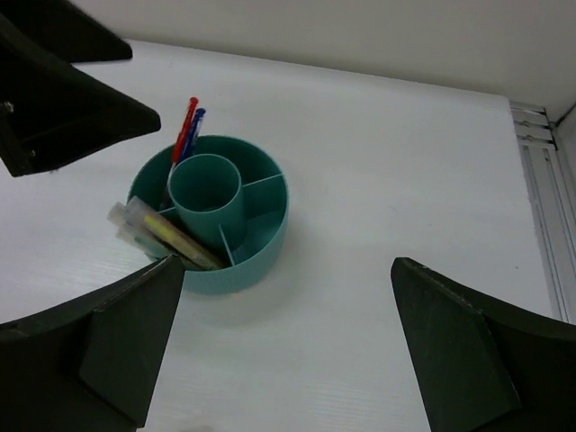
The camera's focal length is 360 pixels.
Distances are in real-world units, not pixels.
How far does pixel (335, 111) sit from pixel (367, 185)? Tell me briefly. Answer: They're about 13.1 centimetres apart.
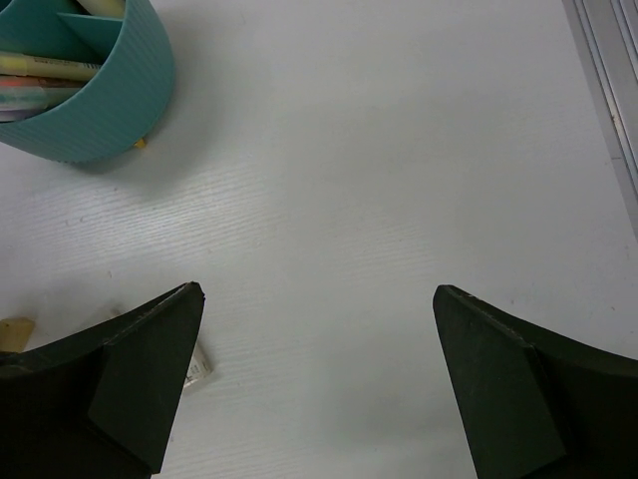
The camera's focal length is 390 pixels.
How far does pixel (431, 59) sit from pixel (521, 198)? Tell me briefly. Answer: They're about 13.1 centimetres apart.
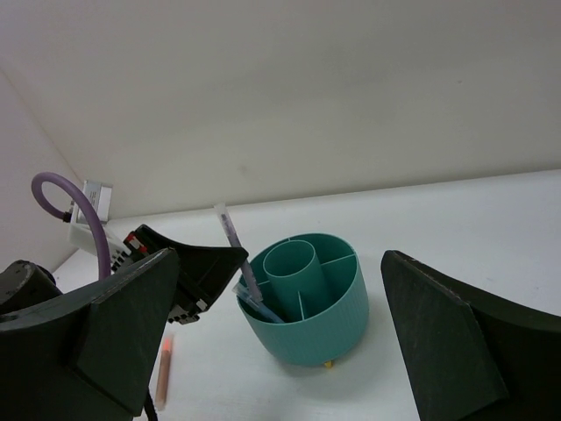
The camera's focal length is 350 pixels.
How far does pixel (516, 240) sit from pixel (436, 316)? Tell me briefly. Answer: They're about 45.1 centimetres apart.
